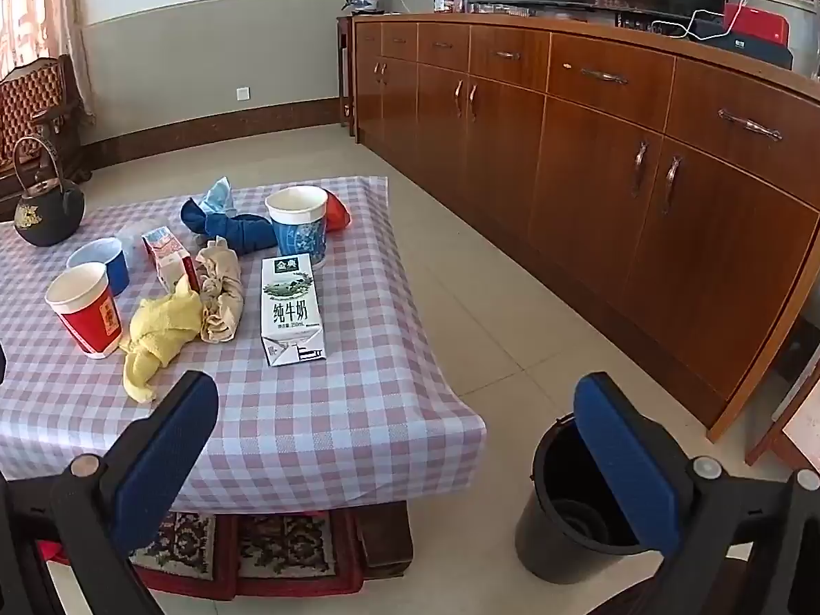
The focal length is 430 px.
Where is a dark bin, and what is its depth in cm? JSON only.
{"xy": [573, 531], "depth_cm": 38.9}
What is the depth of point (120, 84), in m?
2.188
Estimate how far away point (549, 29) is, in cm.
94.9
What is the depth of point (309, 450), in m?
0.298
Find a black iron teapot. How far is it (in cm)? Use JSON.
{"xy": [51, 207], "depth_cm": 53.2}
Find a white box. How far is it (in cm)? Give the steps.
Pixel: (289, 316)
Edges: (261, 313), (317, 304)
Apparent span = sqrt((317 - 261)**2 + (313 - 304)**2) = 57 px
Real span ~ 5.2 cm
Distance = focal length * real span / apparent span = 430 * 5.2 / 57 = 39.2 cm
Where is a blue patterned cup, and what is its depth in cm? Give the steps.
Pixel: (296, 210)
Edges: (273, 225), (325, 226)
Apparent span = sqrt((325 - 273)**2 + (226 - 225)**2) = 52 px
Real span ~ 5.9 cm
Distance = focal length * real span / apparent span = 430 * 5.9 / 52 = 48.8 cm
